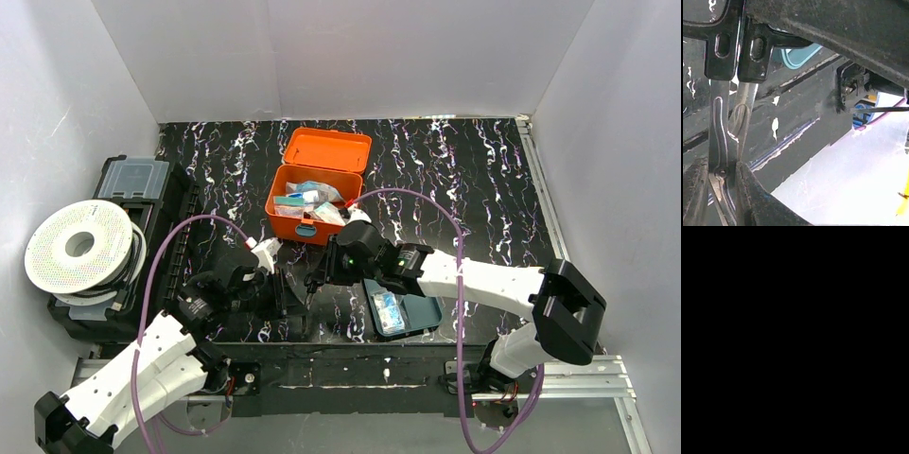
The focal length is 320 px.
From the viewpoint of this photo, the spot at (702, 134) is 28.8 centimeters away.
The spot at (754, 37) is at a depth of 12.2 centimeters.
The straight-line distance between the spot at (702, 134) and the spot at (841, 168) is 31.6 centimeters.
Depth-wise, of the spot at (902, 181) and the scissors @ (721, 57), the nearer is the scissors @ (721, 57).
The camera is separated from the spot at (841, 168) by 55.3 centimeters.
